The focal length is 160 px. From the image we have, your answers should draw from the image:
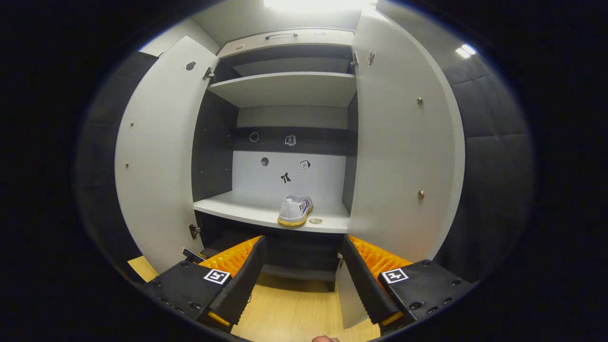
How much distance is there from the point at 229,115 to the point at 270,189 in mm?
407

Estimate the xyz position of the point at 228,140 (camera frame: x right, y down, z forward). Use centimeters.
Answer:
(-32.7, -16.6, 57.7)

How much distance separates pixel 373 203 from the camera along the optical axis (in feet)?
0.746

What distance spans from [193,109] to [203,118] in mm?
66

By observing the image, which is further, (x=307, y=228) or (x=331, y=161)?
(x=331, y=161)

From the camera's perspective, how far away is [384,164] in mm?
198

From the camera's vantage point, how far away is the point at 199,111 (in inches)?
13.86

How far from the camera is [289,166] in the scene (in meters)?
0.621

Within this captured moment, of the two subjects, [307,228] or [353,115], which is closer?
[307,228]

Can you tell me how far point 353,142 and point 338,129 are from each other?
5.92 inches

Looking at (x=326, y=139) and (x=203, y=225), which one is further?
(x=326, y=139)

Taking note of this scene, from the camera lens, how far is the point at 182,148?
31.6 cm

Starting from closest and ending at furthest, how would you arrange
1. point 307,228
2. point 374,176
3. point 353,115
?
point 374,176 < point 307,228 < point 353,115

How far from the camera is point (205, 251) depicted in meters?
0.384

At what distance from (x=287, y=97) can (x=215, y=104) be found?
0.272 metres

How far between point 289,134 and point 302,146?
0.081 metres

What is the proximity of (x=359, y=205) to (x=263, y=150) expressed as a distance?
1.575 feet

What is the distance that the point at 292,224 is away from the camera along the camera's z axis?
0.345 metres

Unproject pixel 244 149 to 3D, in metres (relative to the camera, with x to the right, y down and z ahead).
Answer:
(-0.266, -0.124, 0.628)

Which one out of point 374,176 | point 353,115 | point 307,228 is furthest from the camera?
point 353,115

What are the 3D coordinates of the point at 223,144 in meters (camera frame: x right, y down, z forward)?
(-0.330, -0.138, 0.541)

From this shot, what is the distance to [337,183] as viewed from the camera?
614mm

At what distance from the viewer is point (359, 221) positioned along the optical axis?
0.905 ft
